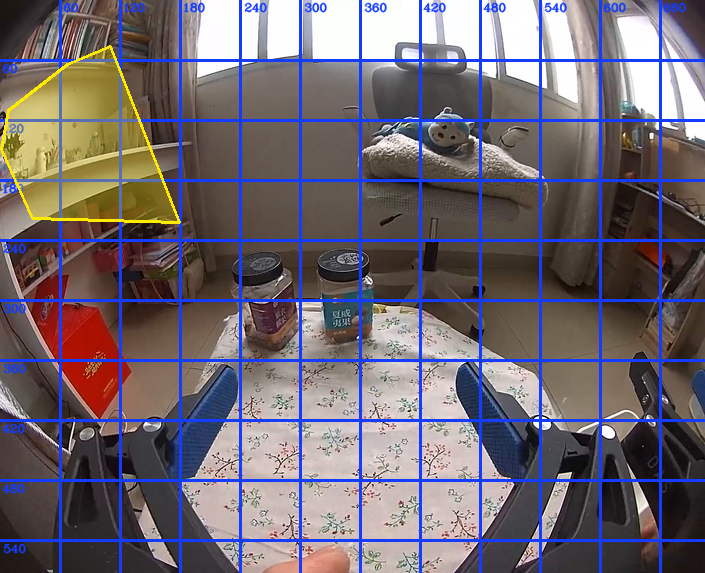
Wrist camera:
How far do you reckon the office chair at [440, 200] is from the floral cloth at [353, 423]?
The segment joining the office chair at [440, 200] and the floral cloth at [353, 423] has a length of 56.8 centimeters.
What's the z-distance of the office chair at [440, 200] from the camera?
The office chair at [440, 200] has a depth from the camera of 65.2 centimeters.
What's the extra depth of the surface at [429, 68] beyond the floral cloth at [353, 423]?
The distance from the camera to the surface at [429, 68] minus the distance to the floral cloth at [353, 423] comes out to 45.6 centimeters.
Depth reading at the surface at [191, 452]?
From the viewpoint of this photo, the surface at [191, 452] is 6.8 centimeters away.
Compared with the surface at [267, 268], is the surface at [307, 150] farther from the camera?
Yes.
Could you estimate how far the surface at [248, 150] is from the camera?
From the look of it, the surface at [248, 150] is 114.0 centimeters from the camera.
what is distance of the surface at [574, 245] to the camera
From the look of it, the surface at [574, 245] is 105.3 centimeters from the camera.
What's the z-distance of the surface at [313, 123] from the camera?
The surface at [313, 123] lies at roughly 109.0 centimeters from the camera.
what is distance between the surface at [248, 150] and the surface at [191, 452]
The segment joining the surface at [248, 150] and the surface at [191, 452] has a length of 137.7 centimeters.
